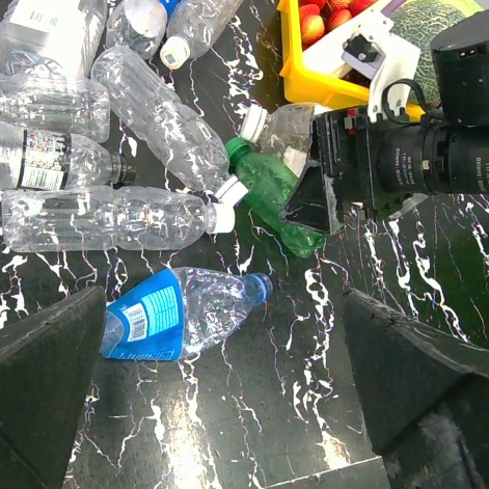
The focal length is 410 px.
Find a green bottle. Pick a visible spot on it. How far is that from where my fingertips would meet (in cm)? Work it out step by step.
Where the fingertips would meet: pixel (221, 296), depth ≈ 14.9 cm
Green bottle: pixel (270, 182), depth ≈ 43.9 cm
Forward = object depth - fingertip depth = 43.9 - 14.9 = 29.0 cm
Right of the fingertips ≈ 4.9 cm
Down from the fingertips ≈ -8.6 cm
Straight-line distance = √(forward² + right² + down²) = √(29.0² + 4.9² + (-8.6)²) = 30.6 cm
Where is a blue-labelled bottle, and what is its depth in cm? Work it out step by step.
Pixel: (182, 311)
Edge pixels: (186, 268), (186, 356)
Size in pixels = 356 - 268 = 88 px
Actual size ≈ 8.2 cm
Distance from the camera = focal length × actual size / size in pixels = 410 × 8.2 / 88 = 38.2 cm
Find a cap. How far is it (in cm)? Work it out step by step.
Pixel: (175, 52)
Edge pixels: (164, 63), (186, 40)
Size in pixels = √((186 - 164)² + (63 - 40)²) = 32 px
Actual size ≈ 3.8 cm
Distance from the camera = focal length × actual size / size in pixels = 410 × 3.8 / 32 = 48.7 cm
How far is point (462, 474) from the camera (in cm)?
7.4
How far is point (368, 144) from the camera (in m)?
0.321
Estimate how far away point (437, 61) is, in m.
0.253
